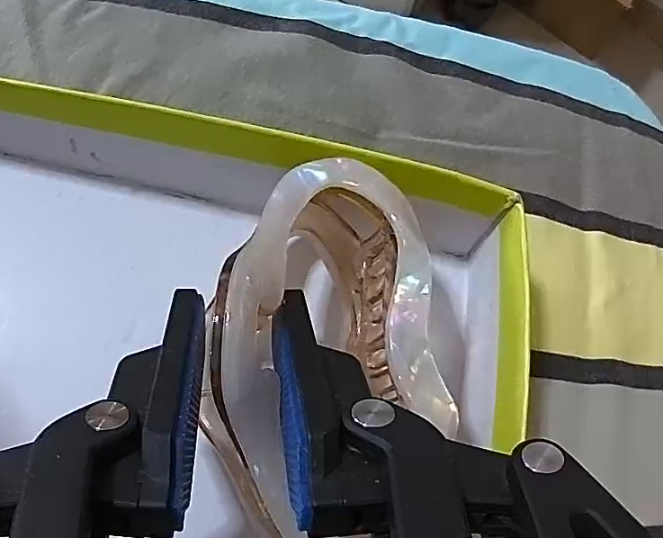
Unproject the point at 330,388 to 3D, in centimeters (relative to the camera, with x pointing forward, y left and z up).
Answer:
(9.1, 0.0, -2.0)

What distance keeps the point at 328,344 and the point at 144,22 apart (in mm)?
129

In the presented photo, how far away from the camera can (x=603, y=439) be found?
148 millimetres

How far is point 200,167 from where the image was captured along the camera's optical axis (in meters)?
0.14

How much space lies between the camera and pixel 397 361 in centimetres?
11.8

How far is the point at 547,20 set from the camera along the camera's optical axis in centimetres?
94.0

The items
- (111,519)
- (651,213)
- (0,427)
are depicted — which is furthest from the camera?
(651,213)

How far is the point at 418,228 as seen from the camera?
0.413ft

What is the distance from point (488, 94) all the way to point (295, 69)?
0.234ft

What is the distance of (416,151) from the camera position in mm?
173

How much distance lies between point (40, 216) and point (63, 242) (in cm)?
1.1

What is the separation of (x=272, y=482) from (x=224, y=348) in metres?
0.03

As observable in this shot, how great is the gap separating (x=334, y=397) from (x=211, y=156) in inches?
2.94

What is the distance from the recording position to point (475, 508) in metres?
0.07

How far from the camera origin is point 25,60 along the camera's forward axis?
160 millimetres

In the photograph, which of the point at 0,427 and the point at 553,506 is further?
the point at 0,427

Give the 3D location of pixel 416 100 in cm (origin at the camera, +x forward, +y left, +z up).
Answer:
(18.2, -3.0, 5.6)

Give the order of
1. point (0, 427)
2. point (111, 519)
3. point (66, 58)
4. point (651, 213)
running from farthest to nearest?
point (651, 213), point (66, 58), point (0, 427), point (111, 519)

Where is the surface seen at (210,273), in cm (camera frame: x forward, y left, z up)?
(14.4, 3.2, -0.2)

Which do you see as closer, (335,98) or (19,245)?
(19,245)

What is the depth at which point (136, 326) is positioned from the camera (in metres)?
0.14

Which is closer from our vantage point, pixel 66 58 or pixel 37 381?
pixel 37 381

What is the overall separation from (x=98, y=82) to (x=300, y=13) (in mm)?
78
